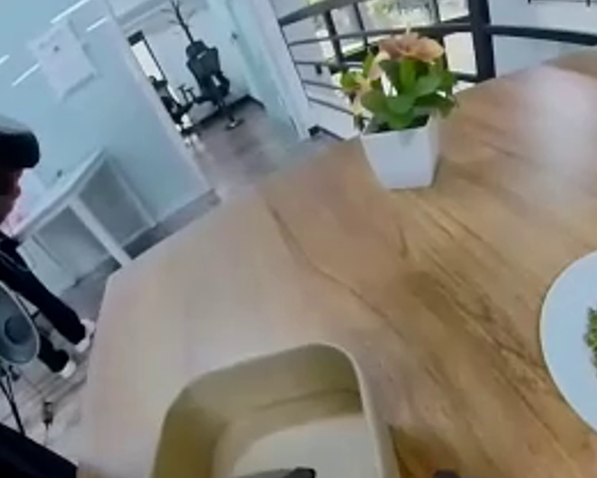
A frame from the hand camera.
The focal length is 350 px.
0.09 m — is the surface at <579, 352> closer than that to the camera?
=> Nope.
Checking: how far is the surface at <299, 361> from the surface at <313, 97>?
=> 330.2 cm.
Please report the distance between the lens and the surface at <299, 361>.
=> 16.6 cm.
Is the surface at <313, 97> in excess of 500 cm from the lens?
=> Nope.
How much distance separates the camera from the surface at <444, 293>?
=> 23.0 cm.
